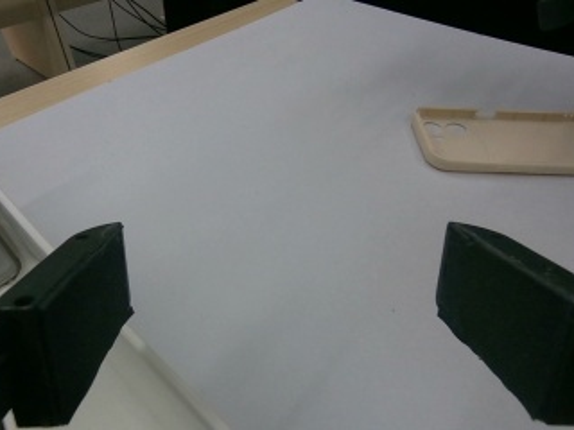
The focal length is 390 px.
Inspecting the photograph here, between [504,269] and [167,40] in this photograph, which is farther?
[167,40]

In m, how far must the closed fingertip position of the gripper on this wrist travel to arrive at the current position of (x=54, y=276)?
0.062

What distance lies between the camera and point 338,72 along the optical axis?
0.441 meters

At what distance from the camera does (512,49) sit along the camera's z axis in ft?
1.633

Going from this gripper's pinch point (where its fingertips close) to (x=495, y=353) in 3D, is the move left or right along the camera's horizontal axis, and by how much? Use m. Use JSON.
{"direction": "right", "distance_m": 0.044}

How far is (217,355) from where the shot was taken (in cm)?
20.1

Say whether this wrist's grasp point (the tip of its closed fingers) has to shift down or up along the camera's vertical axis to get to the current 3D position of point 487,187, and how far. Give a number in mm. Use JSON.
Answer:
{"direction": "up", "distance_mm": 29}

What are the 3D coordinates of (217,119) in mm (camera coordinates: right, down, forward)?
(-65, -90, 361)

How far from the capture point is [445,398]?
0.654ft

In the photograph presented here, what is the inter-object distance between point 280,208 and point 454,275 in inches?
7.65

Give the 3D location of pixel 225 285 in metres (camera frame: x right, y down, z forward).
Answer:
(-0.038, 0.043, 0.233)

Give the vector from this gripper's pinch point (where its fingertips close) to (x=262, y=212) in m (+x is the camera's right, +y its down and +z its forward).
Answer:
(-0.017, -0.009, 0.166)

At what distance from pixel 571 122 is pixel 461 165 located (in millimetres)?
142

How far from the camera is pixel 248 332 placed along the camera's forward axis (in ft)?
0.700

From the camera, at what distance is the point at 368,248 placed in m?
0.265

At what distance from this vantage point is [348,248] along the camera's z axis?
0.864 ft

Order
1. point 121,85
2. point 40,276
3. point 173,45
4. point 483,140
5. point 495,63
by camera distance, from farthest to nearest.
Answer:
point 173,45
point 495,63
point 121,85
point 483,140
point 40,276

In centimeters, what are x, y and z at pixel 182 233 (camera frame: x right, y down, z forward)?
(-7.1, 1.3, 25.9)

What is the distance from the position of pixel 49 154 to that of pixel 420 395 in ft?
1.043

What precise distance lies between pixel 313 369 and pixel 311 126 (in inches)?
8.99

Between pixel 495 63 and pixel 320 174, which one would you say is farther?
pixel 495 63

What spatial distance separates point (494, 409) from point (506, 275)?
0.156 m

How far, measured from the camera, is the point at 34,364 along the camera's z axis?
0.200 feet

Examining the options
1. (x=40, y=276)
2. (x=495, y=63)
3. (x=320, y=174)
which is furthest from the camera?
(x=495, y=63)

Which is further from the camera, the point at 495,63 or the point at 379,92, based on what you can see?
the point at 495,63

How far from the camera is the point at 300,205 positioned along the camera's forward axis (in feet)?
0.947

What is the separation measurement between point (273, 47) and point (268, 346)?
386mm
